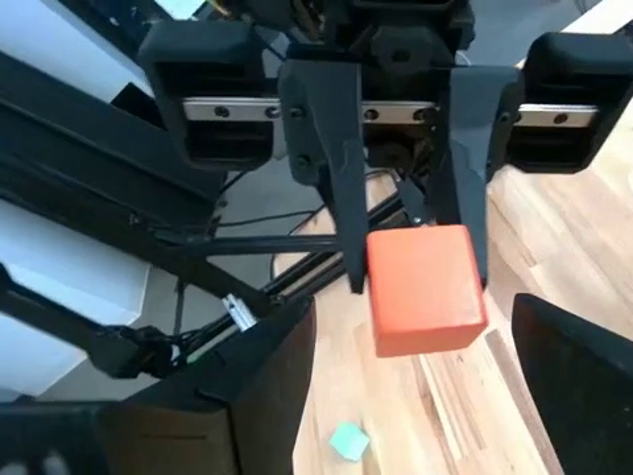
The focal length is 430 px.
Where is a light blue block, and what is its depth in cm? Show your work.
Position in the image: (348, 441)
Opposite edges: (336, 428), (362, 453)
Size in pixels = √((362 − 336)² + (453 − 428)²) = 36 px
Real size ≈ 4.3 cm
Distance from the camera = focal length × real size / size in pixels = 430 × 4.3 / 36 = 51.4 cm
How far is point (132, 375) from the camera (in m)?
0.746
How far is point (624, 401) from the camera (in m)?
0.065
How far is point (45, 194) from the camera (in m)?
0.519
